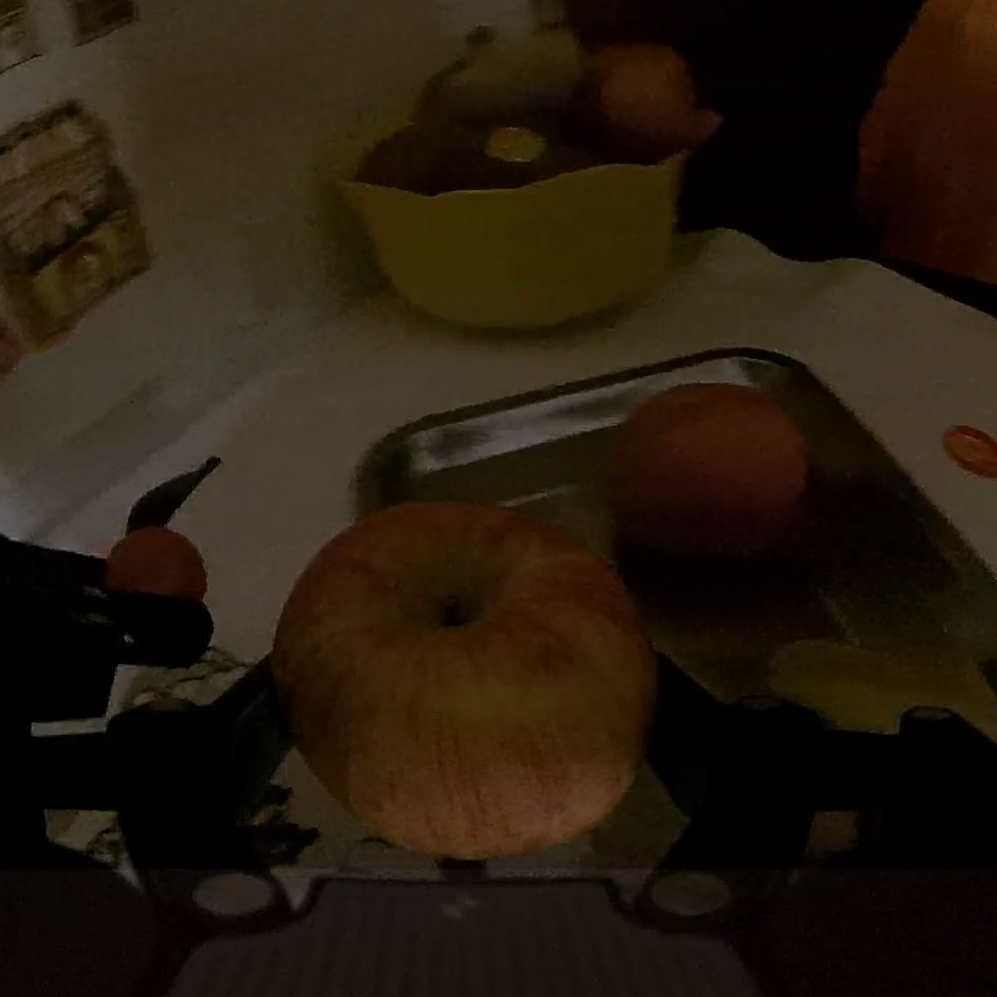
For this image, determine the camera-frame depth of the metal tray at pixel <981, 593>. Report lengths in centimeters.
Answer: It's roughly 21.5 cm from the lens.
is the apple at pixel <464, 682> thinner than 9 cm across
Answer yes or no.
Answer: yes
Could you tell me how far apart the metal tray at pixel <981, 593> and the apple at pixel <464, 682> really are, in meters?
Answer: I get 0.206 m.
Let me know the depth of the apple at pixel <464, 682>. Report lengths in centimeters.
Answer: Approximately 10.2 cm.
